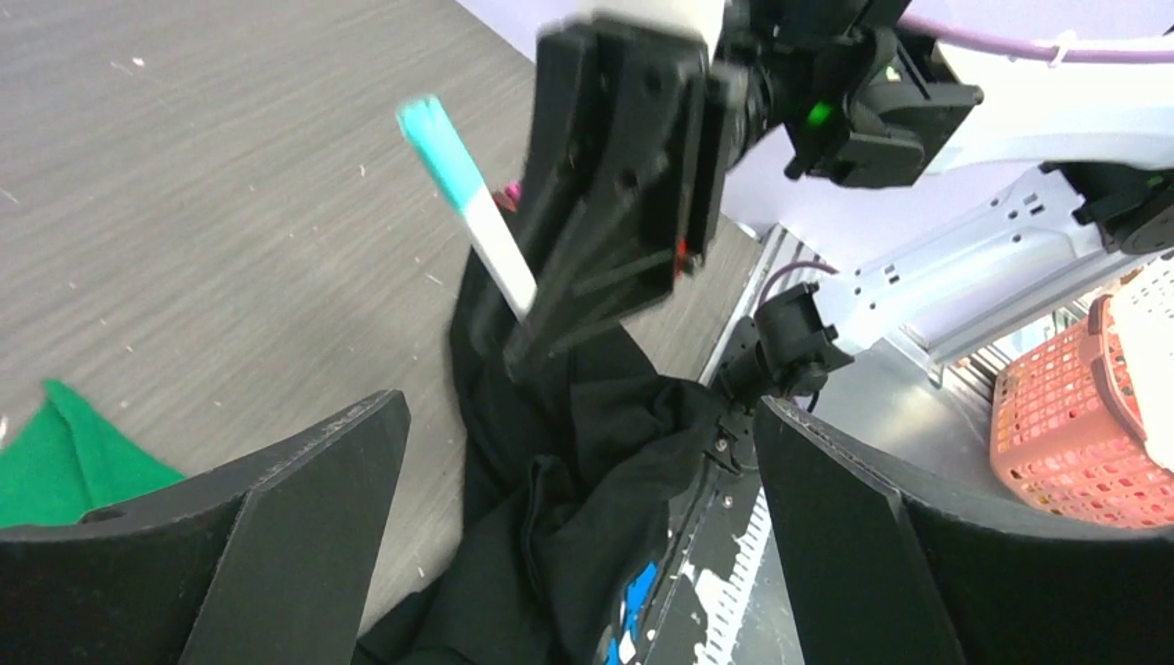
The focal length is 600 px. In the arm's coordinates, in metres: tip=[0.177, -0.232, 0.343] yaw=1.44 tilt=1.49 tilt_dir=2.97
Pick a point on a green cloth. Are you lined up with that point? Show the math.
Green cloth: pixel (75, 467)
Spot straight below the gripper: (376, 622)
Offset right in the picture ≈ -0.194 m
Offset up in the picture ≈ 0.071 m
Picture right, in the arm's axes = (cos(yaw), sin(yaw)) = (cos(1.44), sin(1.44)) = (0.130, 0.991)
Picture up, in the arm's axes = (-sin(yaw), cos(yaw)) = (-0.991, 0.130)
Move = offset right * picture right + offset up * picture up = -0.194 * (0.130, 0.991) + 0.071 * (-0.991, 0.130) = (-0.096, -0.183) m
Target = tip + move = (0.177, -0.232) + (-0.096, -0.183) = (0.081, -0.415) m
Distance to move = sqrt((-0.096)^2 + (-0.183)^2) = 0.207 m
Lined up (within 0.02 m)? 0.207 >= 0.02, so no
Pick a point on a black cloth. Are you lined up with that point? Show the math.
Black cloth: pixel (593, 432)
Spot straight below the gripper: (376, 622)
Offset right in the picture ≈ 0.132 m
Offset up in the picture ≈ 0.139 m
Picture right, in the arm's axes = (cos(yaw), sin(yaw)) = (cos(1.44), sin(1.44)) = (0.130, 0.991)
Picture up, in the arm's axes = (-sin(yaw), cos(yaw)) = (-0.991, 0.130)
Move = offset right * picture right + offset up * picture up = 0.132 * (0.130, 0.991) + 0.139 * (-0.991, 0.130) = (-0.121, 0.149) m
Target = tip + move = (0.177, -0.232) + (-0.121, 0.149) = (0.056, -0.083) m
Distance to move = sqrt((-0.121)^2 + 0.149^2) = 0.192 m
Lined up (within 0.02 m)? 0.192 >= 0.02, so no
